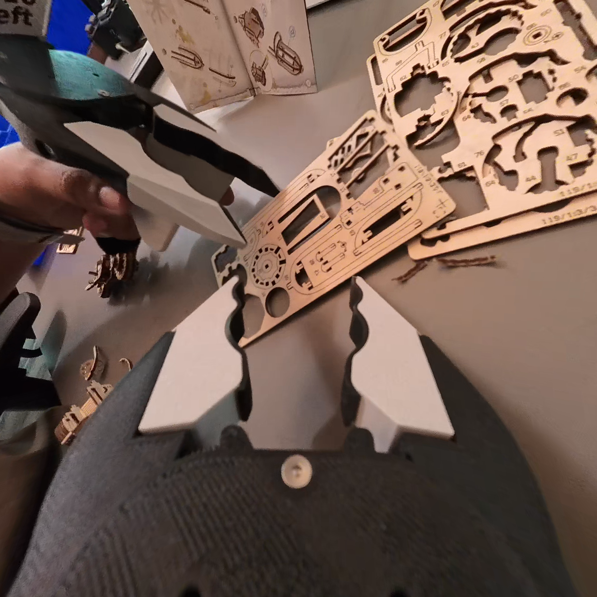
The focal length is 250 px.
Can you tell me which is farther away, the open instruction booklet at column 226, row 48 or the larger sheets at column 478, row 151?
=> The open instruction booklet.
Estimate, in the real 3D scene, the distance from point column 54, row 471 to the open instruction booklet at column 226, row 48.
=> Roughly 17.8 in.
Based on this photo, what's the distance between the small sheet at column 326, row 232 and the engraved gear at column 268, row 268?
=> Around 2.0 in.
